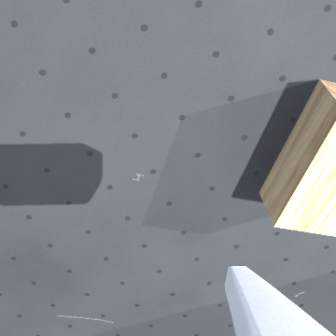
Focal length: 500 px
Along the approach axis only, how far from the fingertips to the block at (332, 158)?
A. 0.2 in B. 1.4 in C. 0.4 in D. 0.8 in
B.
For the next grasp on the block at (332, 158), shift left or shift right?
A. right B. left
A.
